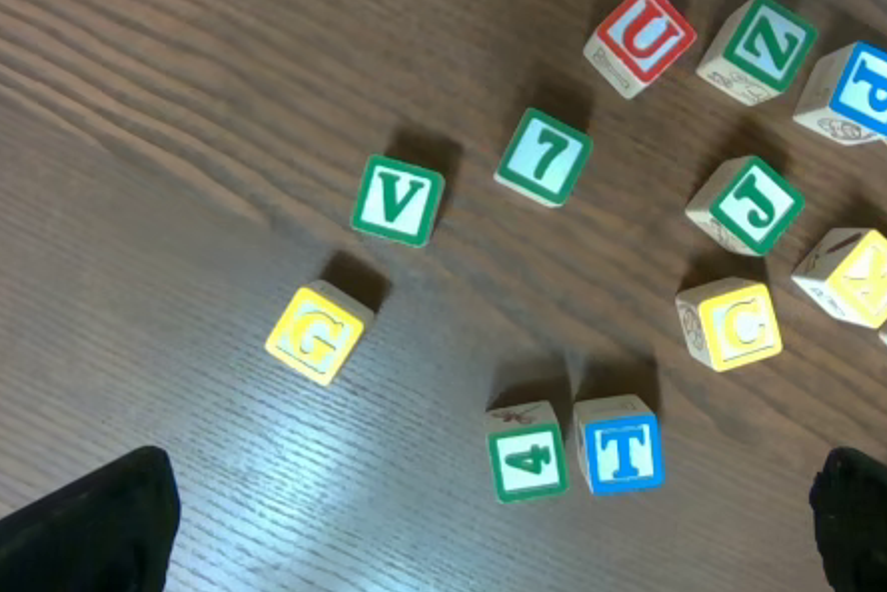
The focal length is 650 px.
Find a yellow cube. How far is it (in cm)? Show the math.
Pixel: (322, 323)
Edges: (294, 369), (342, 293)
Span in the image = √((342 - 294)² + (369 - 293)²) = 90 px
Actual span ≈ 3.6 cm
Depth = focal length · actual span / span in the image = 650 · 3.6 / 90 = 26.0 cm
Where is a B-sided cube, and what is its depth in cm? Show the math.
Pixel: (746, 207)
Edges: (712, 177), (780, 236)
Span in the image = √((780 - 712)² + (236 - 177)²) = 90 px
Actual span ≈ 3.6 cm
Depth = focal length · actual span / span in the image = 650 · 3.6 / 90 = 26.0 cm
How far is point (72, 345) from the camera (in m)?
0.286
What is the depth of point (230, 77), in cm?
28.1
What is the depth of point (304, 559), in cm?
29.4
